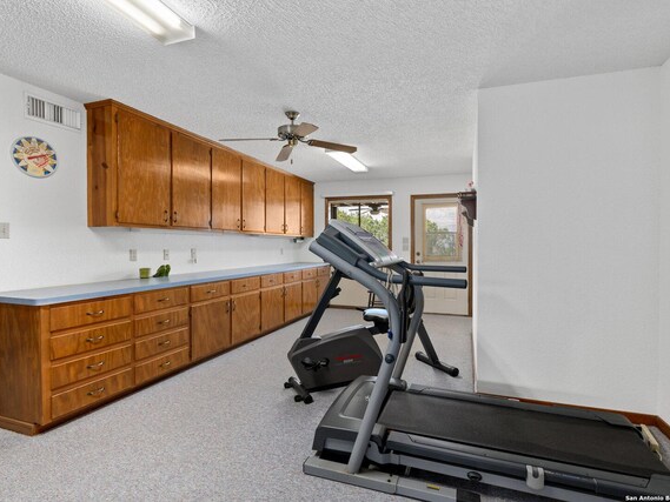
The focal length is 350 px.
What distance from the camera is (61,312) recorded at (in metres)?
2.44

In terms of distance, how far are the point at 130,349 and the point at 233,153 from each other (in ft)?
8.97

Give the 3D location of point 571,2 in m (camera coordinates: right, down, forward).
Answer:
(1.21, -1.27, 1.73)

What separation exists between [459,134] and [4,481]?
4477 mm

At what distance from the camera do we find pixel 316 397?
2925 mm

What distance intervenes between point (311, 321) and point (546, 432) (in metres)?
1.90

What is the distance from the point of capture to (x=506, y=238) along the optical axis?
2.64m

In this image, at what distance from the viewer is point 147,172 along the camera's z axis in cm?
339

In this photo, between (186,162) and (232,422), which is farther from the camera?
(186,162)

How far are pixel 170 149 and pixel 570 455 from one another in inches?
159

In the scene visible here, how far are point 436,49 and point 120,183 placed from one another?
2.78 metres

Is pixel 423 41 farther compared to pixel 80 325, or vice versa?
pixel 80 325

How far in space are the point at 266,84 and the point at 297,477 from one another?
2662 mm

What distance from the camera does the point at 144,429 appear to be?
7.87 feet

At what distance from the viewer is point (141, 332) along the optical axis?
3.01 metres

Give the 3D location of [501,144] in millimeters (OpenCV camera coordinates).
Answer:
(1291, -831, 2643)

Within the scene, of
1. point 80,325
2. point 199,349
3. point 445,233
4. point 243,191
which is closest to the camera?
point 80,325

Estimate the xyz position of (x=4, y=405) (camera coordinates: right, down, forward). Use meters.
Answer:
(-2.28, 1.06, 2.50)

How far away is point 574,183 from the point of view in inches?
97.4

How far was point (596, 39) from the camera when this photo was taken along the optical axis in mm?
2014

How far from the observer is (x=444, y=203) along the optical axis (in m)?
6.08

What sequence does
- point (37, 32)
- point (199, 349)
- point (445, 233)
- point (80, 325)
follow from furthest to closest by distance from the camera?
1. point (445, 233)
2. point (199, 349)
3. point (80, 325)
4. point (37, 32)

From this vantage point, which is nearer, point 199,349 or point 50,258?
point 50,258
